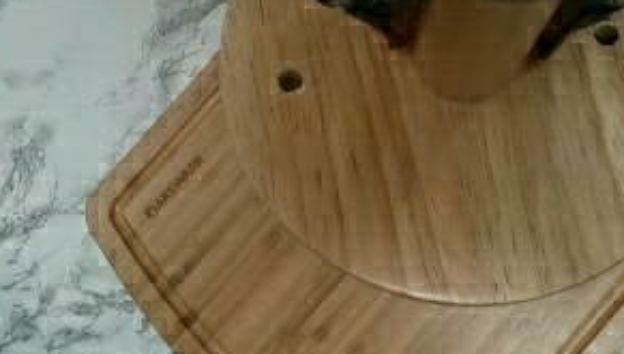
(1) Please tell me the depth of the spot at (119,316) as seen from the camera. Give it in centimeters. A rough figure will do.
Solution: 43
(2) Between the spot at (614,344) and the spot at (209,74), which is further from where the shot was taken?
Solution: spot at (209,74)
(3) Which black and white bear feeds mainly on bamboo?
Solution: The giant panda
(4) What depth would a depth sensor at the camera report for the wooden cutting board at (198,333)? Give it in centimeters. A rough figure will do.
Solution: 40
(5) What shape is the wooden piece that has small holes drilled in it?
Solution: It is round, like a flat disc.
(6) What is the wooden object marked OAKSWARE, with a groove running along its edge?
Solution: It is a cutting board.
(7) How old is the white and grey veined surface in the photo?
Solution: The photo can't show how old that surface is.
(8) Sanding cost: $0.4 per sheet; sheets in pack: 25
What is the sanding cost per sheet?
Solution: $0.4 per sheet
